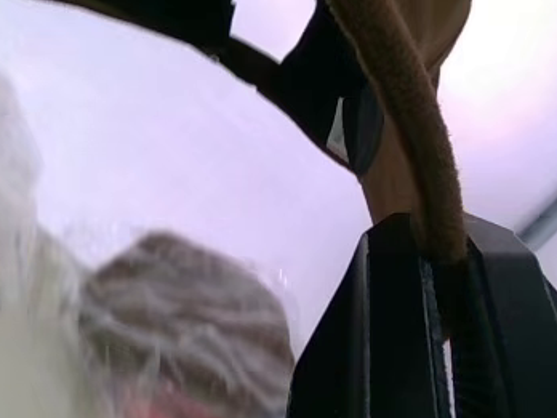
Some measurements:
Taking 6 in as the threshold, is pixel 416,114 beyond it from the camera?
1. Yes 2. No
2

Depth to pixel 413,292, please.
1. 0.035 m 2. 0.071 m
2

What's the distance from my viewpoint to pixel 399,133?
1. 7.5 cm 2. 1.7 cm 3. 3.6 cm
1

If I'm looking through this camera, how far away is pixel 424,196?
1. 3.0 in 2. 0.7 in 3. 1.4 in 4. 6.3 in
1

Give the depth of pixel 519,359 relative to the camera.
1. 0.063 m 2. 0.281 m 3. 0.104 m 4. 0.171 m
1

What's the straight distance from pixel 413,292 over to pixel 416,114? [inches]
0.8 in

